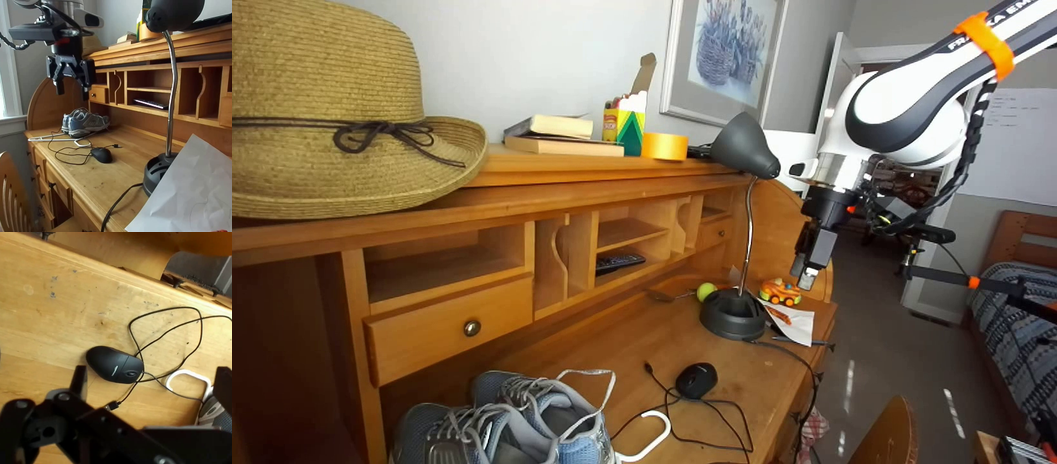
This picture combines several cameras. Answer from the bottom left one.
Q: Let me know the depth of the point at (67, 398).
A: Close to 11.2 cm.
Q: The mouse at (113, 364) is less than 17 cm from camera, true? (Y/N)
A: N
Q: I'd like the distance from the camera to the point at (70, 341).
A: It's about 40.5 cm away.
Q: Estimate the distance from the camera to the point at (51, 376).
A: Depth: 43.3 cm.
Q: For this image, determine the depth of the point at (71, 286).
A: Close to 36.1 cm.
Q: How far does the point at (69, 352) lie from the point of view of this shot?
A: 41.5 cm or so.
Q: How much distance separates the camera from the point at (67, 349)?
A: The point at (67, 349) sits about 41.2 cm away.
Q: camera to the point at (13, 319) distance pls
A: About 36.9 cm.
